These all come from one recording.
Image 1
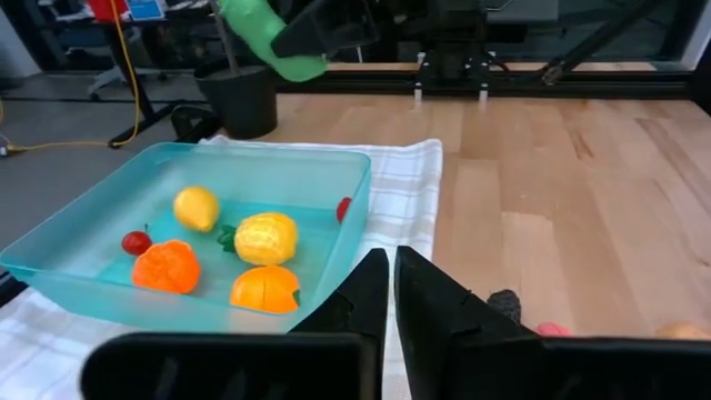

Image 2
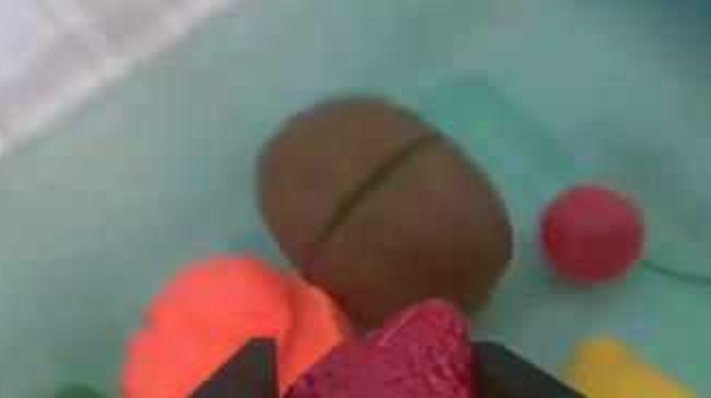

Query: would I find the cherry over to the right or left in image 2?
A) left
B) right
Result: B
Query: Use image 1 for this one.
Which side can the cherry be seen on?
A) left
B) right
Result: A
